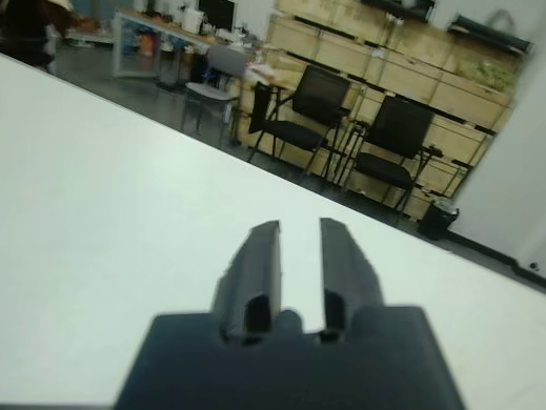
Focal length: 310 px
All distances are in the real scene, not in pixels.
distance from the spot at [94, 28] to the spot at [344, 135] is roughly 13 feet
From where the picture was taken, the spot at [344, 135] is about 9 feet away.
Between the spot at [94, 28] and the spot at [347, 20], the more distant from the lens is the spot at [94, 28].
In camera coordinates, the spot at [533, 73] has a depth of 7 feet.
